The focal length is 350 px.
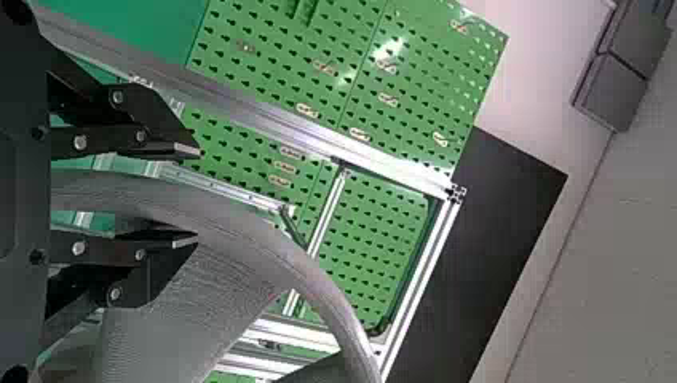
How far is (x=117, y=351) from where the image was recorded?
0.164 metres

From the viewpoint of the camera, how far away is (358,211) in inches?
49.15

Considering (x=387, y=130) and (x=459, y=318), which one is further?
(x=459, y=318)

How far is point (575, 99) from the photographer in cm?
158.3

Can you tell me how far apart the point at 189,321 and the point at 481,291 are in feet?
5.366

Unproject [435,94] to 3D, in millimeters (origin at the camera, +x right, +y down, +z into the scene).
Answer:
(357, -362, 1256)

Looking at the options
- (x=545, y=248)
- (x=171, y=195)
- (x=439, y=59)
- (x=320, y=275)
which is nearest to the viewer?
(x=171, y=195)

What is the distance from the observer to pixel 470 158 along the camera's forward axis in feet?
4.639

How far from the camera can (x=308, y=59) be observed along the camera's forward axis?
43.74 inches

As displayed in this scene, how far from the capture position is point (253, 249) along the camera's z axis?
6.19 inches

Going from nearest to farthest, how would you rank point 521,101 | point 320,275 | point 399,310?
point 320,275
point 399,310
point 521,101

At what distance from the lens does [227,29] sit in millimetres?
1027

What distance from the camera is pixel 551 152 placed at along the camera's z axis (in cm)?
160.4

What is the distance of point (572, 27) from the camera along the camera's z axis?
1520 millimetres

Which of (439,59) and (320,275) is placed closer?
(320,275)

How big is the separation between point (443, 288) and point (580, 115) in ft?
3.439

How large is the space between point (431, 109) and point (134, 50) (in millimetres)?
1134

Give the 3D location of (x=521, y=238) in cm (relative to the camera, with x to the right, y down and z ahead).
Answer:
(85.2, 20.7, 158.9)

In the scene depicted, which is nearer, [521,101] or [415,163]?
[415,163]

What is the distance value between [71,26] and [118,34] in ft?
1.063

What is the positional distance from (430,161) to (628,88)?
1.133 meters

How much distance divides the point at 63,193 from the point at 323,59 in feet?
3.550

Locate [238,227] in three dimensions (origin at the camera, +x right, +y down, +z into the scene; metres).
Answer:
(-0.044, 0.015, 0.155)
